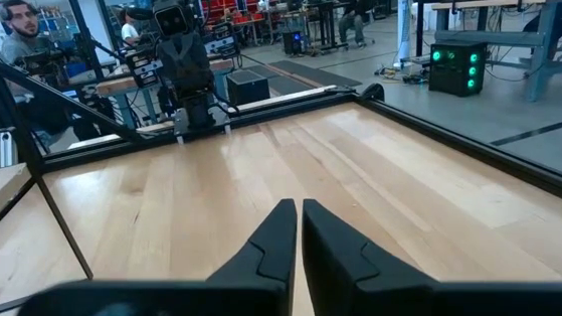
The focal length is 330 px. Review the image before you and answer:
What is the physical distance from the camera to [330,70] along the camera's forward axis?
15.464ft

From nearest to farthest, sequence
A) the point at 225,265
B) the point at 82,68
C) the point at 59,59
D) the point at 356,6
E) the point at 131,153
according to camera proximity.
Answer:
1. the point at 225,265
2. the point at 131,153
3. the point at 59,59
4. the point at 82,68
5. the point at 356,6

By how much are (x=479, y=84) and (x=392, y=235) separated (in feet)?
11.897

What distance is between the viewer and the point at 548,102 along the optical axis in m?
2.861

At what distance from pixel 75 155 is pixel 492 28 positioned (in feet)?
13.443

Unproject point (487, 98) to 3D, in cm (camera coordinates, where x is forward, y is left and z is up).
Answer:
(318.0, -198.4, 57.6)

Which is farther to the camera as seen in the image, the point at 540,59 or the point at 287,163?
the point at 540,59

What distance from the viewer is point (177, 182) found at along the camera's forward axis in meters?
0.537

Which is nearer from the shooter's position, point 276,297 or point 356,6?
point 276,297

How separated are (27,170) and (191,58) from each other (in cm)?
31.0

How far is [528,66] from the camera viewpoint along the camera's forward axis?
3.180 metres

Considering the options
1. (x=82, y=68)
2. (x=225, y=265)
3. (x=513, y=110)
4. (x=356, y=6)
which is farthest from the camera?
(x=356, y=6)

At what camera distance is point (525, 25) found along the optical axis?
317.9 cm

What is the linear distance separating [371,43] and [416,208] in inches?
231.31

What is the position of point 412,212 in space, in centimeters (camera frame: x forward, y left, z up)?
(37.9, -15.2, -6.3)

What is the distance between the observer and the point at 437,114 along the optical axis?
2978 millimetres

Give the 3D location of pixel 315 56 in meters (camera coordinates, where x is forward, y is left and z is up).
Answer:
(5.457, -0.565, 1.688)

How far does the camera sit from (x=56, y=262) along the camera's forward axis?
382 mm

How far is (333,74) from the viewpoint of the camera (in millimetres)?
4457

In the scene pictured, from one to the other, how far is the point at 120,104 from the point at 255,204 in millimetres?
1700

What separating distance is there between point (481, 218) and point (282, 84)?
418.9 cm

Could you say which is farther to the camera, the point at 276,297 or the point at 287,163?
the point at 287,163

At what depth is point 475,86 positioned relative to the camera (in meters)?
3.332
